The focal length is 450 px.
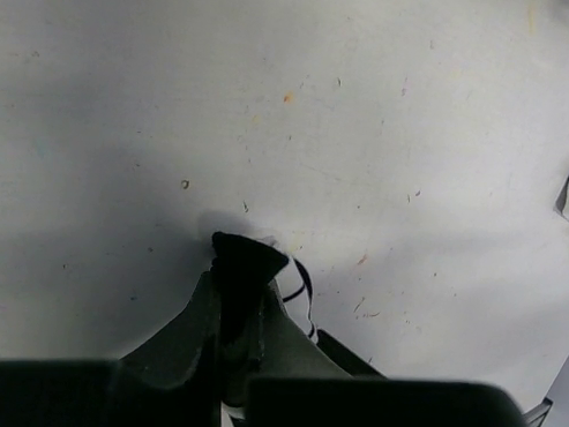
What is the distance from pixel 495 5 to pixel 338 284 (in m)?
0.14

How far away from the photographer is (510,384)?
18.42 inches

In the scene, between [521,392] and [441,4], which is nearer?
[441,4]

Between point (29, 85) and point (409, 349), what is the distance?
25.2 centimetres

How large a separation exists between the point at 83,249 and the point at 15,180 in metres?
0.03

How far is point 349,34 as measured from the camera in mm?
153

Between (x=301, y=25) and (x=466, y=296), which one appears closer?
(x=301, y=25)

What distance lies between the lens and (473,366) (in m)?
0.37

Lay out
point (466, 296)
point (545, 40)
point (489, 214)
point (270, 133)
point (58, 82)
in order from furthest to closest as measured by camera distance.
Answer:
point (466, 296)
point (489, 214)
point (545, 40)
point (270, 133)
point (58, 82)

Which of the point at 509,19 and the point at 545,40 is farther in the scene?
the point at 545,40

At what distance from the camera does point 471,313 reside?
321 mm

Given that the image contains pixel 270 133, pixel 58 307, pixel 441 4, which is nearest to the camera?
pixel 58 307

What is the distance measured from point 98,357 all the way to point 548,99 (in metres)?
0.26

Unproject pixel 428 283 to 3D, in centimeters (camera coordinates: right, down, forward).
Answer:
(8.2, 4.0, 26.1)

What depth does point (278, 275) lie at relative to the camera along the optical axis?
0.17m

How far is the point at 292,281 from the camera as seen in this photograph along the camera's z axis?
7.14 inches

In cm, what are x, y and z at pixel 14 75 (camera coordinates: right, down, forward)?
(-6.0, -3.1, 9.8)

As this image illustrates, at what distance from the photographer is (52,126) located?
107mm

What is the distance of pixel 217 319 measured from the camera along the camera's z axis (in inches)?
4.02

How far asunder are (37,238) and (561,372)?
72.2 centimetres

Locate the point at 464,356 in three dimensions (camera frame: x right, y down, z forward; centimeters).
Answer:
(13.8, 10.9, 34.6)

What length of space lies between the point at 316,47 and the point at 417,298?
165mm

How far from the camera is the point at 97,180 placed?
0.389 ft
